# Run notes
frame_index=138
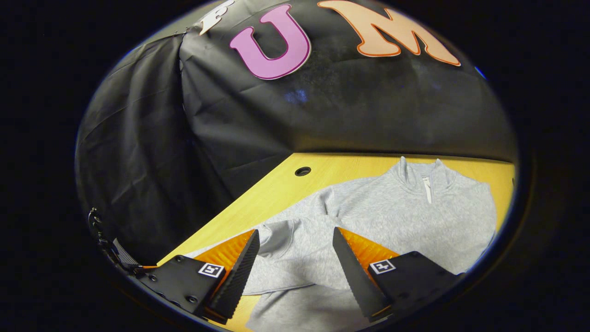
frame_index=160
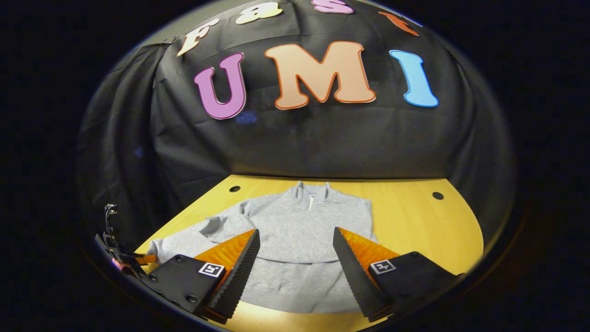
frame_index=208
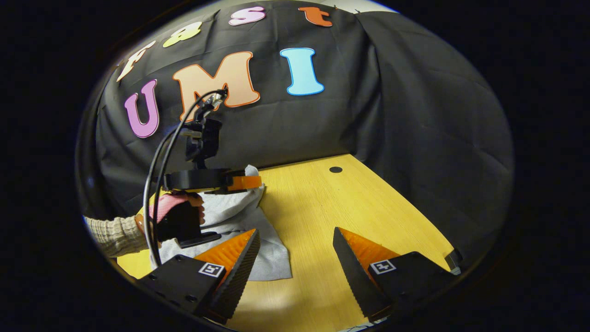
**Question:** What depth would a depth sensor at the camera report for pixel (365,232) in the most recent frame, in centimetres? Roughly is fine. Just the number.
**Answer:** 30

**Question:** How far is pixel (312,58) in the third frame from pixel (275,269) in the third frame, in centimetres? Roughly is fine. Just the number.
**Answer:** 89

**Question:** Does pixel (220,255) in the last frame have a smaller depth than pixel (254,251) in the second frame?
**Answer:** yep

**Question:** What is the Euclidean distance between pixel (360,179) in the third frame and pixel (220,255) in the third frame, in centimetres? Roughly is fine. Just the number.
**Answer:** 53

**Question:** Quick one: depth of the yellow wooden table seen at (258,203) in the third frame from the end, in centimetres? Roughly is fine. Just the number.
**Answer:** 38

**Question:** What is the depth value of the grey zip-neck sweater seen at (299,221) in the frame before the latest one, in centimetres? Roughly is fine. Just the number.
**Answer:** 37

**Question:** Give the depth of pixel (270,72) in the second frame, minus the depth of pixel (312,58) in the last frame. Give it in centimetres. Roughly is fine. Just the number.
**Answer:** -8

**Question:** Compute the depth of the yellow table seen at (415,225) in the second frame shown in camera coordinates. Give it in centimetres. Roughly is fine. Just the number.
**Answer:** 28

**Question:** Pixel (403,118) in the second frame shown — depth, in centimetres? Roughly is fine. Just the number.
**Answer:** 42

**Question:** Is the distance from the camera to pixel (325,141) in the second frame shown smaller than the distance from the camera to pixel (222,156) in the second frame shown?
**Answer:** yep

